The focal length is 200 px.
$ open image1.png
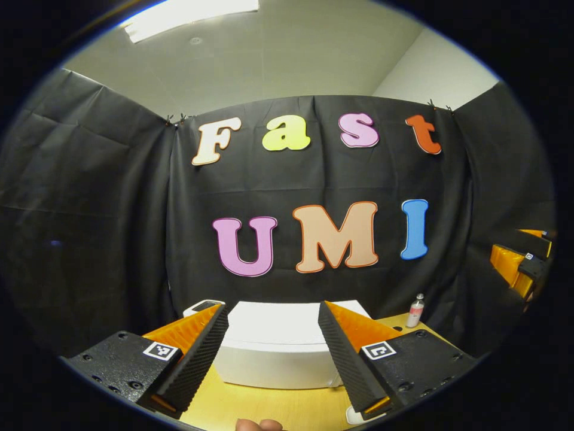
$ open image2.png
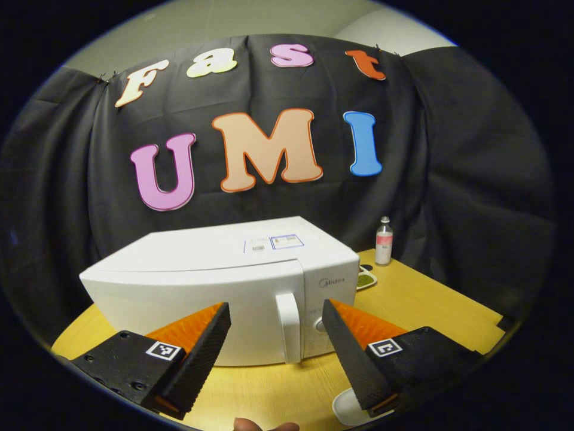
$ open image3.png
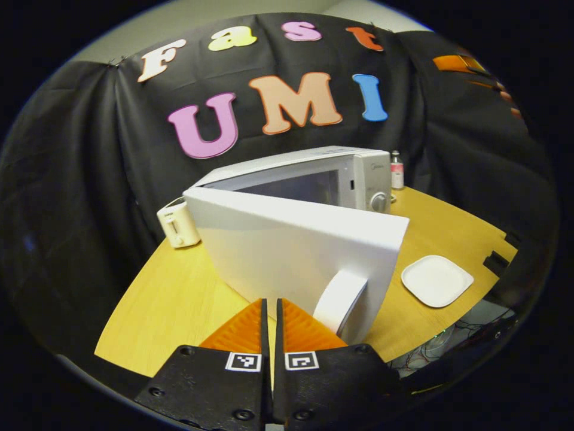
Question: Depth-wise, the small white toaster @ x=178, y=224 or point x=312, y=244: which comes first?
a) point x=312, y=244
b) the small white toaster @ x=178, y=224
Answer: a

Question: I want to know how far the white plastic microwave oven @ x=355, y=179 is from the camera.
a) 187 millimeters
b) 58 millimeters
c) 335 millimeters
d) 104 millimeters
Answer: c

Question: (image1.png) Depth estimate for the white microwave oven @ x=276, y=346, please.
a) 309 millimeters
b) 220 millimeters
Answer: a

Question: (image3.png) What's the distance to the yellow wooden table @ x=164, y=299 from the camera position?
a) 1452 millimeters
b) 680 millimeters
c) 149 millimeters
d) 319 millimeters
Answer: d

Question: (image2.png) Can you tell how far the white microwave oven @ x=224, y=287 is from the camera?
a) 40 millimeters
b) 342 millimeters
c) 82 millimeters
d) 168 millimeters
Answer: d

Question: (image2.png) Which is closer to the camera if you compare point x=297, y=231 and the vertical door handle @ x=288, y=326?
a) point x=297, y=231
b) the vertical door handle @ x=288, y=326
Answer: b

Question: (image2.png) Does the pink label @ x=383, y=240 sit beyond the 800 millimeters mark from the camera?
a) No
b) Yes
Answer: a

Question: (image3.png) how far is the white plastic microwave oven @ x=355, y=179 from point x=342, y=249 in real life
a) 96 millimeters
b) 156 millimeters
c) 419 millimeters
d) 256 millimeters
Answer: d

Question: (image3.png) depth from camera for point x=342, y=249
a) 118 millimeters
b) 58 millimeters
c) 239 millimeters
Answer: a

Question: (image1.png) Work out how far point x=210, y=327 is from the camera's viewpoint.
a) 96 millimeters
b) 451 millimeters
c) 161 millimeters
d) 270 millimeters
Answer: a

